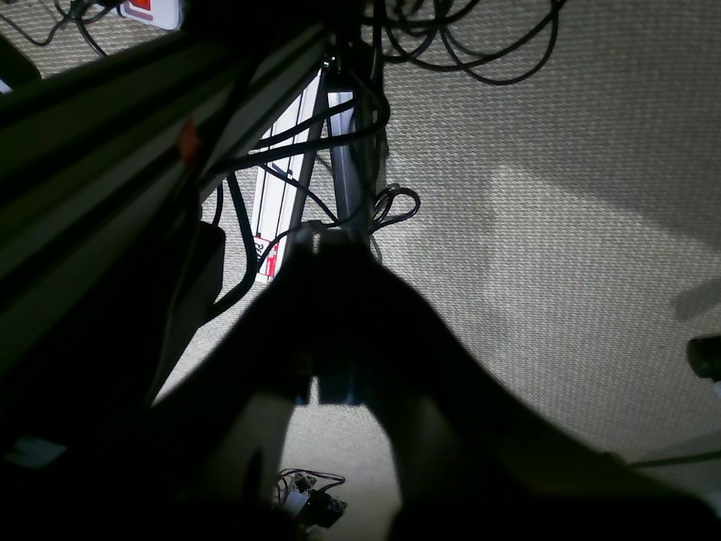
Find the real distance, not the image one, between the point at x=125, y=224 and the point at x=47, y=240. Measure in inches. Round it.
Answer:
~2 inches
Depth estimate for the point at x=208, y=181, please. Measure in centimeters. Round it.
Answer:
~27 centimeters
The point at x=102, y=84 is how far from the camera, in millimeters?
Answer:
~205 millimeters
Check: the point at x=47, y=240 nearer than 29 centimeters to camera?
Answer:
Yes
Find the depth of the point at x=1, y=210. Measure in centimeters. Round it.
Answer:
~13 centimeters
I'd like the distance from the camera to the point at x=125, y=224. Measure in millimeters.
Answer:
~191 millimeters
